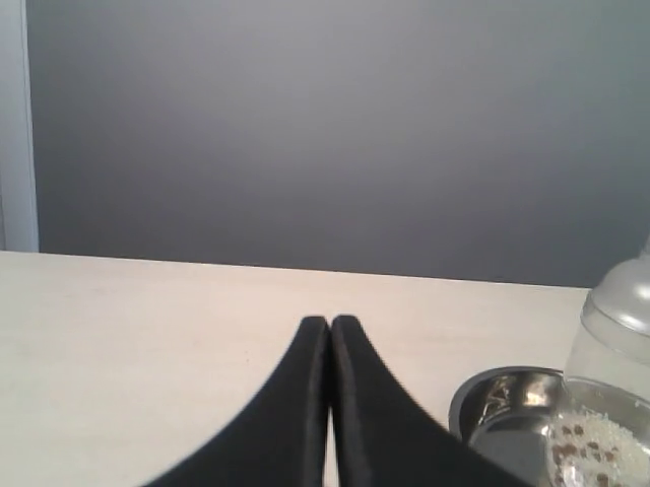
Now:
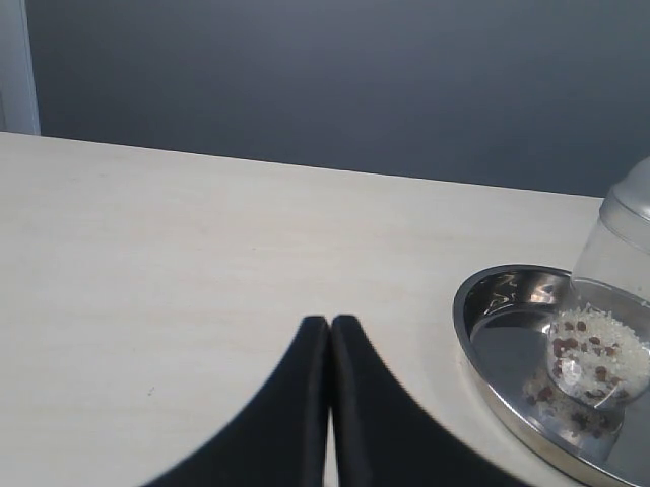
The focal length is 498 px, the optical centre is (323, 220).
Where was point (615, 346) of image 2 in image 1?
[614, 450]
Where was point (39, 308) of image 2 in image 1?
[30, 436]
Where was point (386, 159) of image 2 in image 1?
[378, 256]
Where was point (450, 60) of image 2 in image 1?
[431, 162]
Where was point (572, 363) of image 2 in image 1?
[572, 471]
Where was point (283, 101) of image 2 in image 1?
[276, 206]
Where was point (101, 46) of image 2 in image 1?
[102, 163]
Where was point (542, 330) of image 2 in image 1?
[542, 431]
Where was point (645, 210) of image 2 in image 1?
[621, 312]
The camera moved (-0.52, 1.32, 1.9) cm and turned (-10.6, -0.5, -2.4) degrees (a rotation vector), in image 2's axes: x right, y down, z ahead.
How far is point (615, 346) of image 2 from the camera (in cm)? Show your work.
In image 1: (614, 450)
Lens distortion: small
With the camera's turn undone = (614, 450) rotated by (10.6, 0.5, 2.4) degrees = (593, 358)
Disparity in x = 593 − 615 = -22 px
Pixels from centre = 593 − 323 = 270 px
Depth = (focal length × move right − pixels from centre × move ahead) / disparity = (498 × (-0.52) − 270 × 1.9) / (-22) = (-258.96 − 513) / (-22) = -771.96 / (-22) = 35.1 cm
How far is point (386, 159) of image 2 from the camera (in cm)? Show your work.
In image 1: (378, 256)
Lens distortion: small
With the camera's turn undone = (378, 256) rotated by (10.6, 0.5, 2.4) degrees = (383, 166)
Disparity in y = 166 − 159 = 7 px, too small to triangulate
Estimated depth ≈ 108.4 cm
